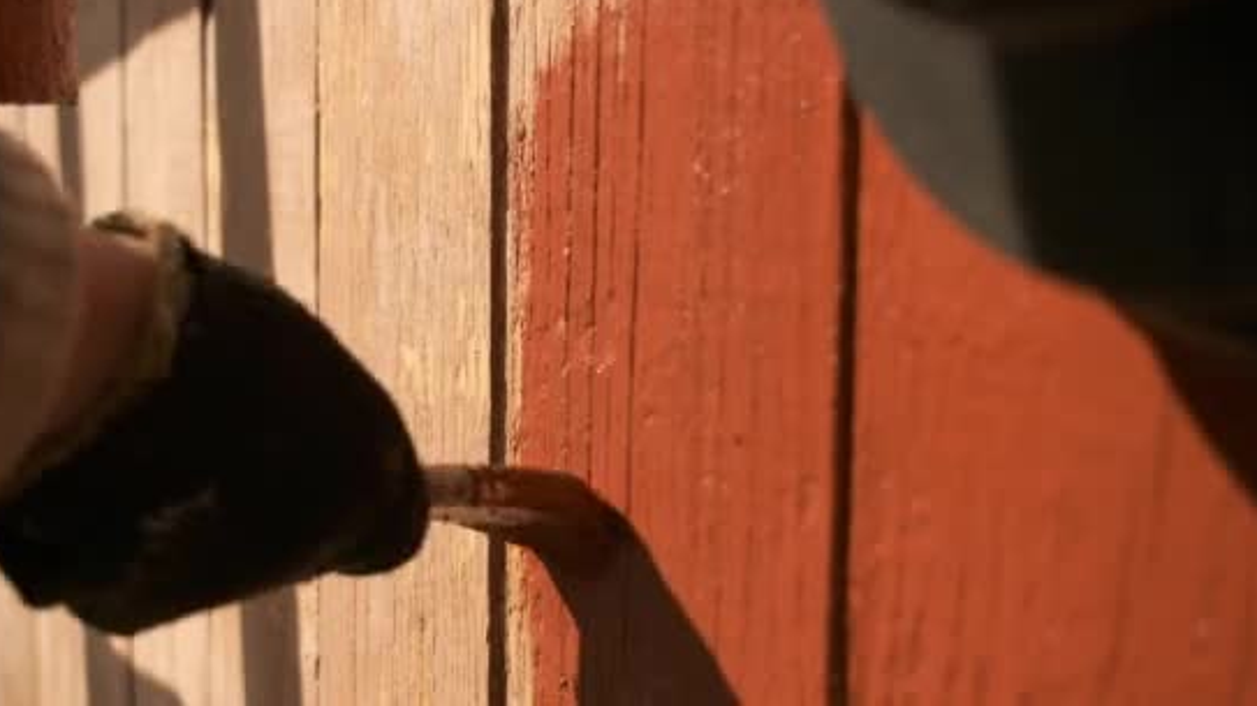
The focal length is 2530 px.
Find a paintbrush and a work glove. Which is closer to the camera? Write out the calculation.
Paintbrush: pixel (528, 512), depth ≈ 90.2 cm
Work glove: pixel (211, 461), depth ≈ 80.2 cm
Comparison: 80.2 < 90.2
Closer to the camera: work glove
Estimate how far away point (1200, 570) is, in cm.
67.4
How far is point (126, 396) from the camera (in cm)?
77.1
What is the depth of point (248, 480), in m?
0.81
